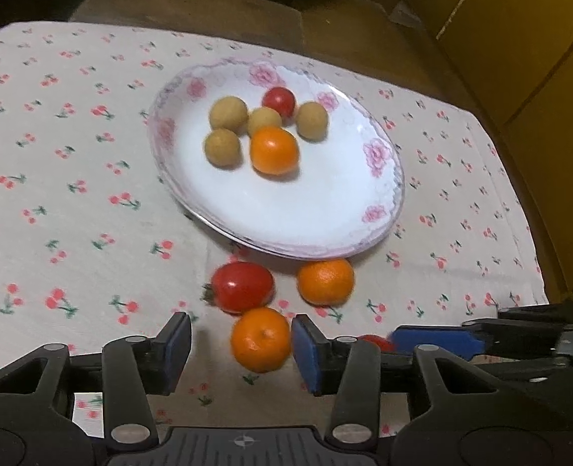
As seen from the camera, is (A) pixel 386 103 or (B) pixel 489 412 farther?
(A) pixel 386 103

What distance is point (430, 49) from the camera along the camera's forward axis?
41.27 inches

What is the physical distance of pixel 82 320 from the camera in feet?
0.578

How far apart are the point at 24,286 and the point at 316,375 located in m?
0.167

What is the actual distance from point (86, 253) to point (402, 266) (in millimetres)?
217

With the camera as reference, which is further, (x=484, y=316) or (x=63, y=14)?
(x=63, y=14)

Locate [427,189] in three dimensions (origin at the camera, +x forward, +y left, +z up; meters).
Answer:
(0.331, -0.131, 0.040)

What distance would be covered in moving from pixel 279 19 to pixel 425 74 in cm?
83.1

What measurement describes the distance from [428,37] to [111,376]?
129.6 centimetres

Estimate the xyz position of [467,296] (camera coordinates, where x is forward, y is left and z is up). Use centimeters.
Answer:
(28.3, -15.1, -5.1)

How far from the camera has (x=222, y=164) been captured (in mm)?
248

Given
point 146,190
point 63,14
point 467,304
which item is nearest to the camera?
point 146,190

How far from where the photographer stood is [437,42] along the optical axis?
101.6cm

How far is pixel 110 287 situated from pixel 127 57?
225mm

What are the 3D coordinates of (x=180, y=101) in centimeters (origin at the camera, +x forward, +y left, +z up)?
(25.2, 7.5, 9.5)

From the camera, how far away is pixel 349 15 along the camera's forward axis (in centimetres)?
113.0

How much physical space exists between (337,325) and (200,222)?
10.8cm

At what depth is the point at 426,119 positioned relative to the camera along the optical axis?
39.0cm

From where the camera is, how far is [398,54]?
3.579 feet

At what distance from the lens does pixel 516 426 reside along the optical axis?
0.057 meters

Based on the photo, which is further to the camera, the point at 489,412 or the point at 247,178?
the point at 247,178

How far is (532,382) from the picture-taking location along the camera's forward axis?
108 millimetres

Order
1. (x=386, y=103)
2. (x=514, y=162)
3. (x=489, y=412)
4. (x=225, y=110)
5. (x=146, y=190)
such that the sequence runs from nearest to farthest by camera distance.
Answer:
(x=489, y=412)
(x=146, y=190)
(x=225, y=110)
(x=386, y=103)
(x=514, y=162)
